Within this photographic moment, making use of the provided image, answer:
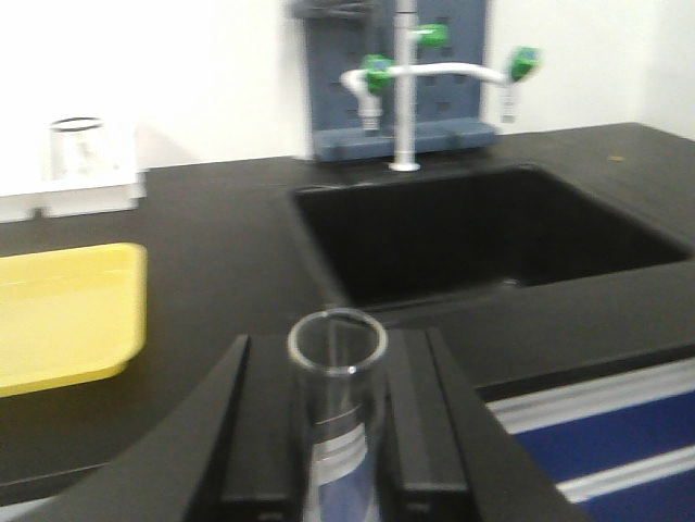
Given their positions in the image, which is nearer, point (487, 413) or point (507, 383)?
point (487, 413)

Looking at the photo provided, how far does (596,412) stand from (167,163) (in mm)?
876

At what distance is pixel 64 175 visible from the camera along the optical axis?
904 mm

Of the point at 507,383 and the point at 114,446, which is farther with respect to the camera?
the point at 507,383

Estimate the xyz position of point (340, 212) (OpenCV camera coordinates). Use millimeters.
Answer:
(3, -49, 983)

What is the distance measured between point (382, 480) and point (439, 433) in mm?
13

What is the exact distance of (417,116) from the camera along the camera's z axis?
1.153 m

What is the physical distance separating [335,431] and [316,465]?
0.034 feet

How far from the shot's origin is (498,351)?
566 mm

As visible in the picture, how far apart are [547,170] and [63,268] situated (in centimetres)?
85.9

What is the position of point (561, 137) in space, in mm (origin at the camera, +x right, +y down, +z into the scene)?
(515, -235, 1242)

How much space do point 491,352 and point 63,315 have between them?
486 mm

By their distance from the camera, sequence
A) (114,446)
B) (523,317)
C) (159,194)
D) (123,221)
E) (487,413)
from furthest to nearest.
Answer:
(159,194)
(123,221)
(523,317)
(114,446)
(487,413)

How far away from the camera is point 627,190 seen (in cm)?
96.8

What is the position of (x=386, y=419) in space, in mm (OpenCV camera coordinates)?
(8, 32, 96)

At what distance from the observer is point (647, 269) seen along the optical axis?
716 millimetres

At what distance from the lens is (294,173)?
1.054m

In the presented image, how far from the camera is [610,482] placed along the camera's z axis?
0.671 meters

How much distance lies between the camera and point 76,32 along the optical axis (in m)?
0.943

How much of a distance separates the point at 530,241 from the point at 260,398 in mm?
1054

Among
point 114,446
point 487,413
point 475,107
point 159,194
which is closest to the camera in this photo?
point 487,413

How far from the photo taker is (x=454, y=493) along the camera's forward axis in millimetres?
76

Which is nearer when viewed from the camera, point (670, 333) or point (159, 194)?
point (670, 333)
